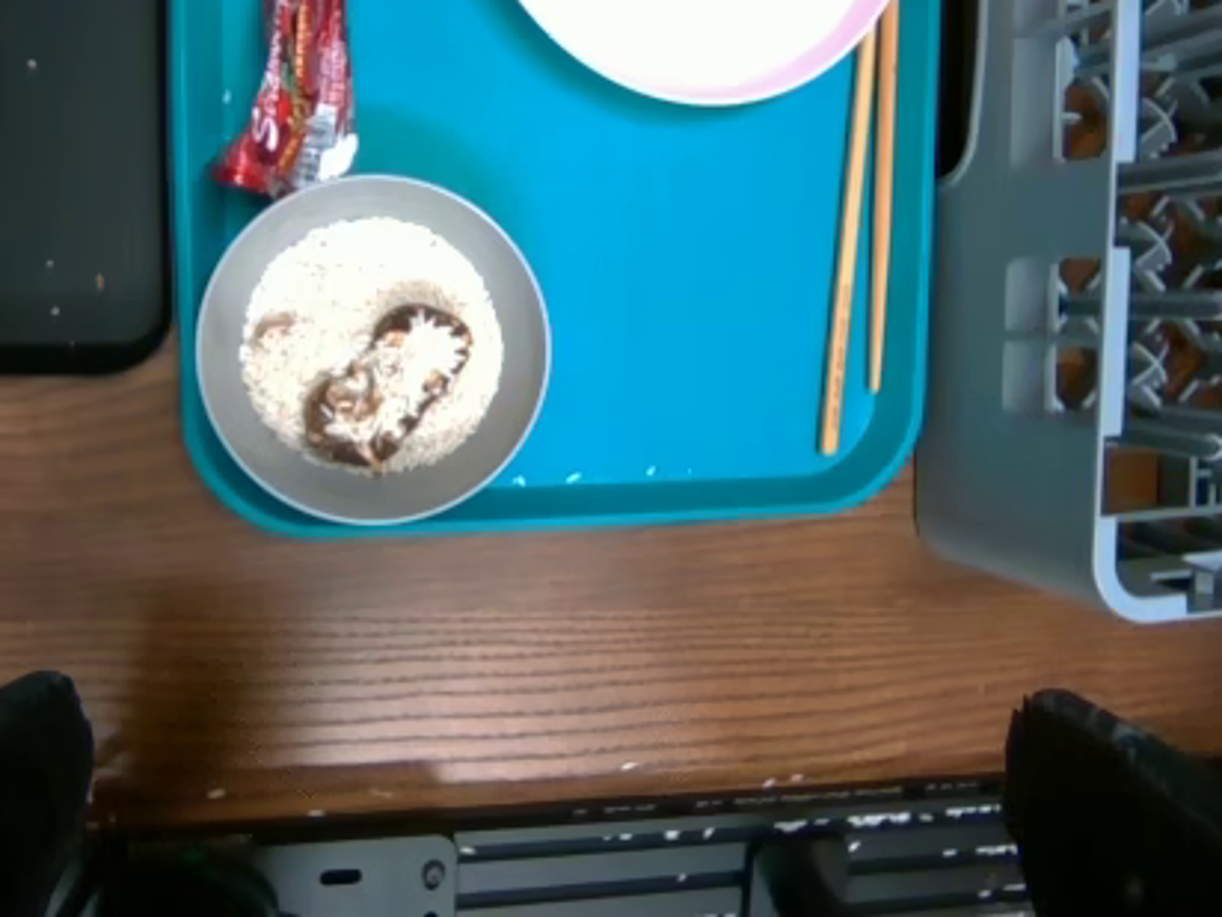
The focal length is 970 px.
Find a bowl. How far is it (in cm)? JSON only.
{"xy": [342, 497], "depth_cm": 33.8}
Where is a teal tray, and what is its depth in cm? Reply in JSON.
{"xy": [662, 203], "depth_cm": 39.6}
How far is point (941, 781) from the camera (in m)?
0.448
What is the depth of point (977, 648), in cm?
45.0
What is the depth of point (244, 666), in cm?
37.5
